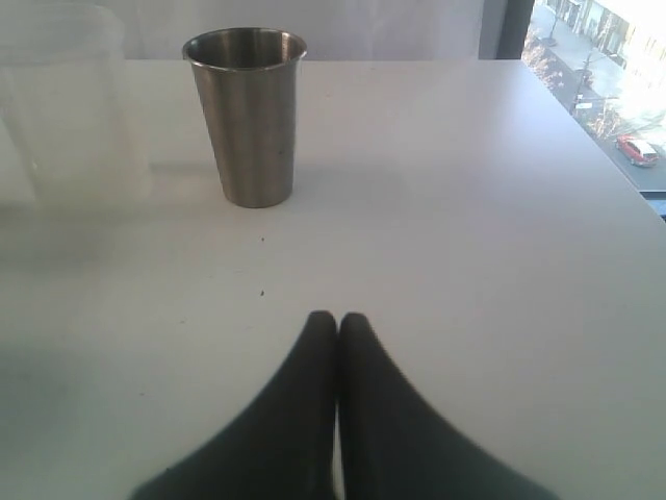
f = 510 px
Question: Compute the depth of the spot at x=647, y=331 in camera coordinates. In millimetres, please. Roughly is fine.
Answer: 320

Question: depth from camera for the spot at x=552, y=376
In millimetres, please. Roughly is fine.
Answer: 293

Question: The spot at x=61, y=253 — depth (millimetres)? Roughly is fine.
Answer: 383

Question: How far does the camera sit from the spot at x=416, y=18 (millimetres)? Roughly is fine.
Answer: 724

